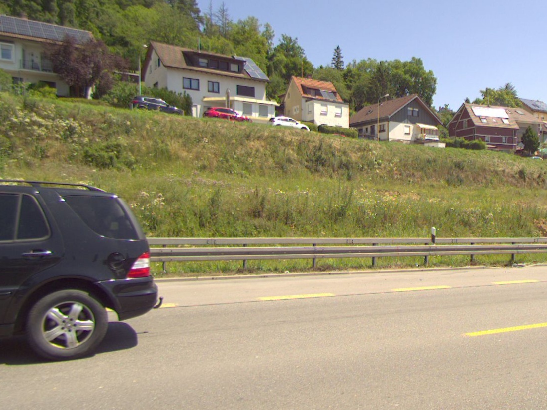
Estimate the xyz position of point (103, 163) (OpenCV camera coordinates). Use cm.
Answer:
(-997, -239, 3153)

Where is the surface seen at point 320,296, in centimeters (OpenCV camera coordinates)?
(86, 162, 896)

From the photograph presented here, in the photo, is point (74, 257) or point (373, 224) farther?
point (373, 224)

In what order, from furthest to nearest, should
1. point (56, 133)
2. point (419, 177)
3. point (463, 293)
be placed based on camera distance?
point (419, 177), point (56, 133), point (463, 293)

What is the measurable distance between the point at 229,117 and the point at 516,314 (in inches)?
1463

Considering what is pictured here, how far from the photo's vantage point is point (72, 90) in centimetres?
5425

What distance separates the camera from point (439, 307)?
7774mm

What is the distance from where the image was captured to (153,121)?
3773cm

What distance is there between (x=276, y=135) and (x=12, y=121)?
59.6 feet

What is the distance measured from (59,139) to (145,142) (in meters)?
4.89

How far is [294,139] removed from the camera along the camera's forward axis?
4205cm

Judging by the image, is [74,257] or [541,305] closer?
[74,257]

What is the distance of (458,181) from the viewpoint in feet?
156

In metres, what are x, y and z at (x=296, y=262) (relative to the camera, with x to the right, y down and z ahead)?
(0.78, 1.80, 15.92)

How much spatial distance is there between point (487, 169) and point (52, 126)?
4096 centimetres

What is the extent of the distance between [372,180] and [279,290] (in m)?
32.3

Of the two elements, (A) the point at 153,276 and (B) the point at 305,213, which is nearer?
(A) the point at 153,276

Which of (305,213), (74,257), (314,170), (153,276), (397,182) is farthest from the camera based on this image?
(397,182)

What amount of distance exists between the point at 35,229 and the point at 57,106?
3448 cm

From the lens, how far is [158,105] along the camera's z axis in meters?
42.5

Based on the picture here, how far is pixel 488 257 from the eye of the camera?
1677 centimetres

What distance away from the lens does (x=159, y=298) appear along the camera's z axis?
591 centimetres

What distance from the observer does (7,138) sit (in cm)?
2926
